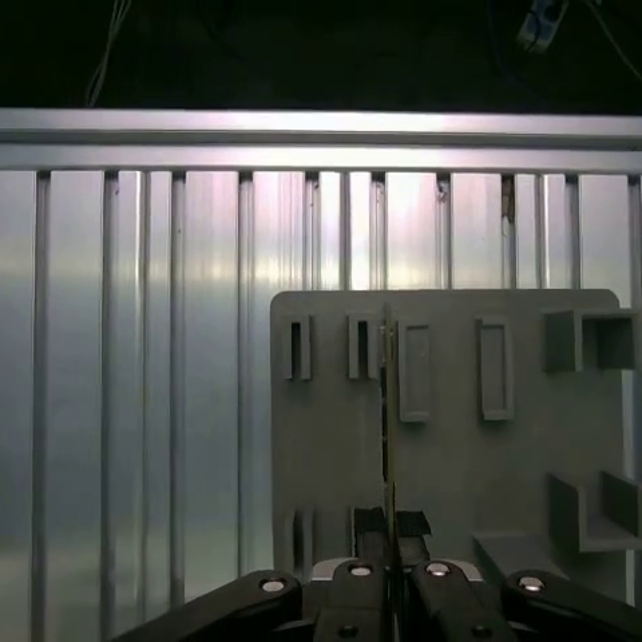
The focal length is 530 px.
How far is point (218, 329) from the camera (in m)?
0.313
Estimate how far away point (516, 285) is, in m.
0.320
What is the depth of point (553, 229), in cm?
32.3
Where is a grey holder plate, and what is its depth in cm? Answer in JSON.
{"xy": [508, 440], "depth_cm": 30.8}
